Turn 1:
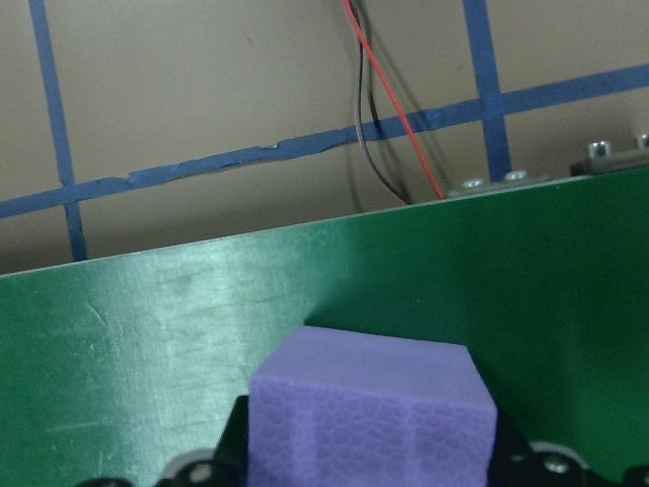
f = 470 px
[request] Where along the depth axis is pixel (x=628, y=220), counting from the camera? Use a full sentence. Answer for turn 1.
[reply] Looking through the camera, pixel (x=628, y=220) is about 0.145 m away.
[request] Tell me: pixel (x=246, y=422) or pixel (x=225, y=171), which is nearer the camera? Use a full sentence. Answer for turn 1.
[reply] Between pixel (x=246, y=422) and pixel (x=225, y=171), the one closer to the camera is pixel (x=246, y=422).
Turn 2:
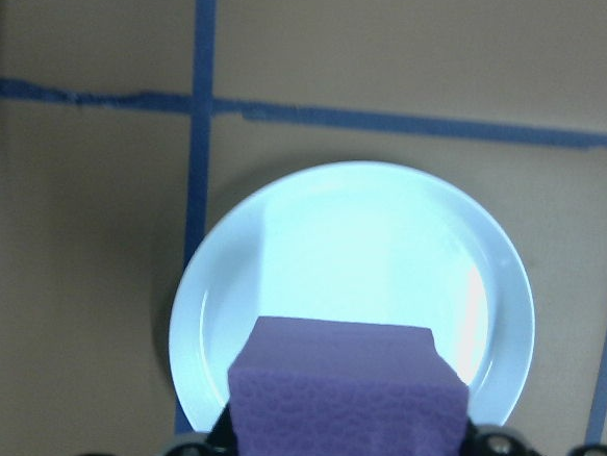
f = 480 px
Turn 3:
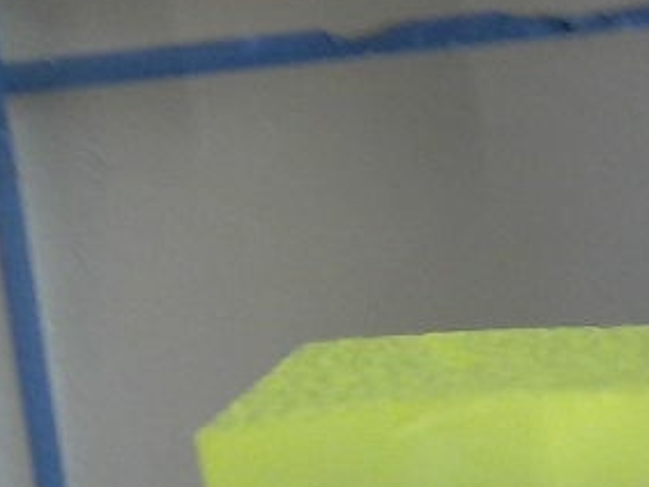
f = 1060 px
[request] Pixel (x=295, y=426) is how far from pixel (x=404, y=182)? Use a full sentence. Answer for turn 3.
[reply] The estimated distance from pixel (x=295, y=426) to pixel (x=404, y=182) is 0.214 m.
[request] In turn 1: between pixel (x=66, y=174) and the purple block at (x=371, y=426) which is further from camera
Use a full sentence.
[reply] As for pixel (x=66, y=174) and the purple block at (x=371, y=426), the farther away is pixel (x=66, y=174).
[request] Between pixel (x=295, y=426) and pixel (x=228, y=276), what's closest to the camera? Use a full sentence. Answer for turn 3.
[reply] In the comparison between pixel (x=295, y=426) and pixel (x=228, y=276), the closer to the camera is pixel (x=295, y=426).
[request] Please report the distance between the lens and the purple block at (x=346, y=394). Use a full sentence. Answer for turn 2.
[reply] The range from the camera to the purple block at (x=346, y=394) is 0.117 m.
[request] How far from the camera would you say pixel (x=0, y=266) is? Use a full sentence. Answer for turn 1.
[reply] The camera depth at pixel (x=0, y=266) is 0.290 m.
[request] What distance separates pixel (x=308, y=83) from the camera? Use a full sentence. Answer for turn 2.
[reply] The picture puts pixel (x=308, y=83) at a depth of 0.246 m.
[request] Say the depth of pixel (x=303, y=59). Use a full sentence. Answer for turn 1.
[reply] From the lens, pixel (x=303, y=59) is about 0.239 m away.
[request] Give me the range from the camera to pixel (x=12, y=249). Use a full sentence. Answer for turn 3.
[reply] The distance from the camera to pixel (x=12, y=249) is 0.346 m.
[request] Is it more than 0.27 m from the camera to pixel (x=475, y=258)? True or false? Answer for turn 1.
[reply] false
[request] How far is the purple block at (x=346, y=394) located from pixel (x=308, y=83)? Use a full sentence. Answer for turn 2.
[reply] The segment joining the purple block at (x=346, y=394) and pixel (x=308, y=83) has a length of 0.172 m.
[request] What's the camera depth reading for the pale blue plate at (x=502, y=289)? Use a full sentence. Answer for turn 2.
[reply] The depth of the pale blue plate at (x=502, y=289) is 0.262 m.
